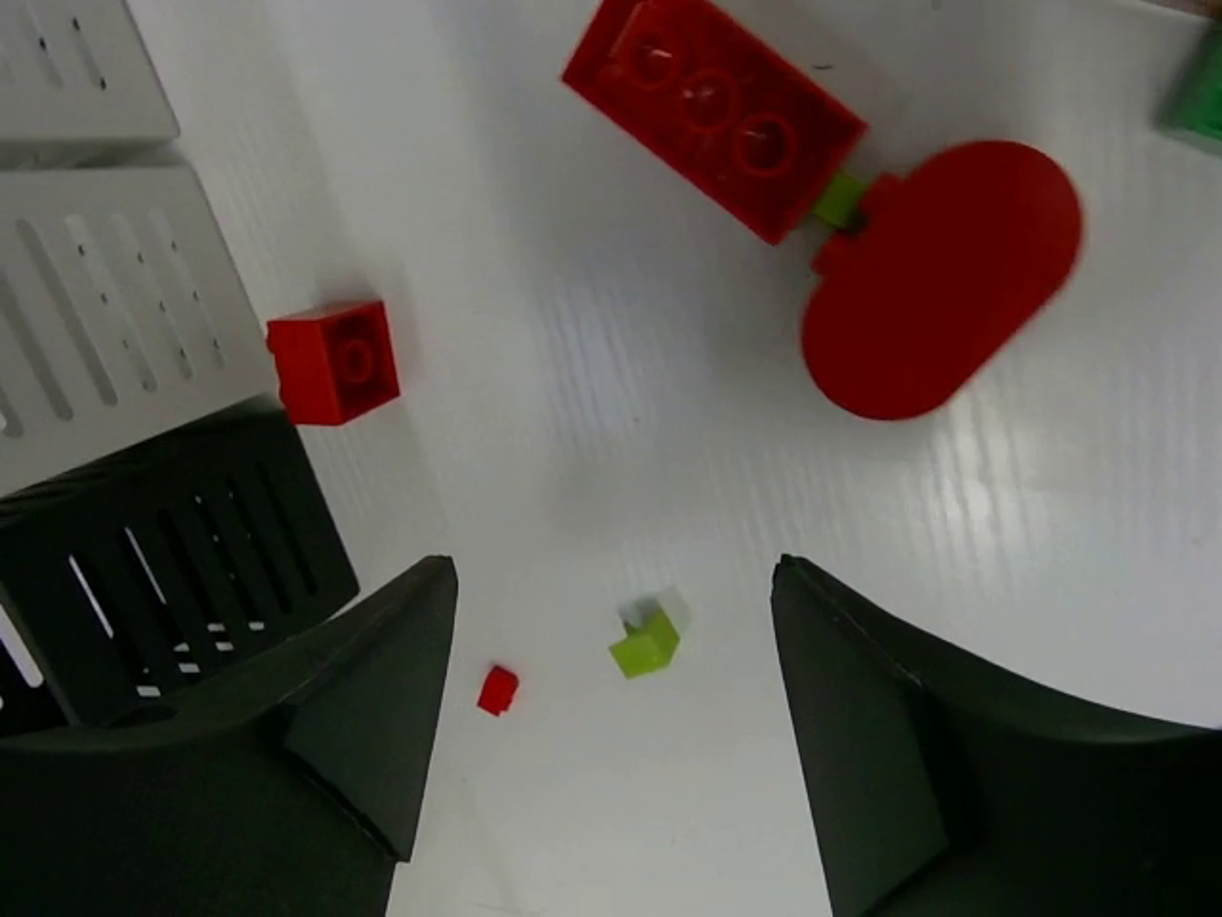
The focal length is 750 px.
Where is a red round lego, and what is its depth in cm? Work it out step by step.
Location: (969, 243)
Opposite edges: (863, 201), (1005, 343)
Span in pixels = √((1005 − 863)² + (343 − 201)²) = 201 px
Actual span ≈ 4.4 cm
Depth = focal length × actual span / span in pixels = 750 × 4.4 / 201 = 16.4 cm
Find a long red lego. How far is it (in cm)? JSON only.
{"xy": [669, 67], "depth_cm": 16.8}
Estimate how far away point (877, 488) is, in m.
0.21
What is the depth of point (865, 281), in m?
0.16
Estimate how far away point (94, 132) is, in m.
0.21
